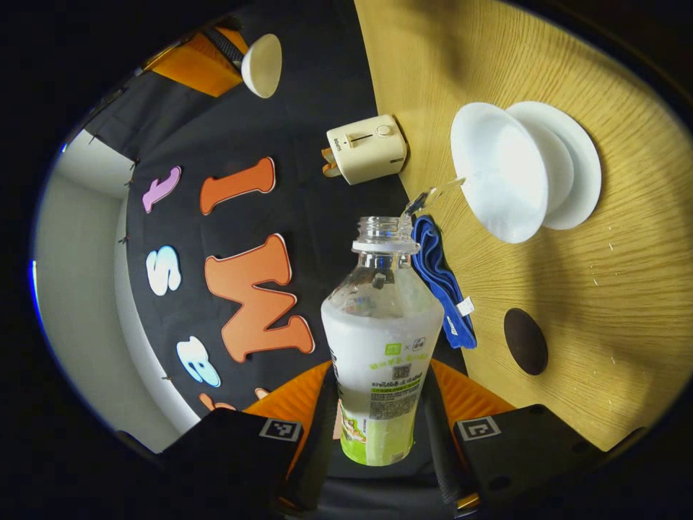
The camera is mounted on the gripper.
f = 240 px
Question: Camera distance of the spot at (233, 125), in mm? Number only.
Answer: 589

Question: distance camera the dark round coaster @ (525, 341)
(in mm) Number only.
Answer: 182

Question: I'm trying to figure out if the spot at (385, 372) or the spot at (330, 285) is closer to the camera. Which?
Answer: spot at (385, 372)

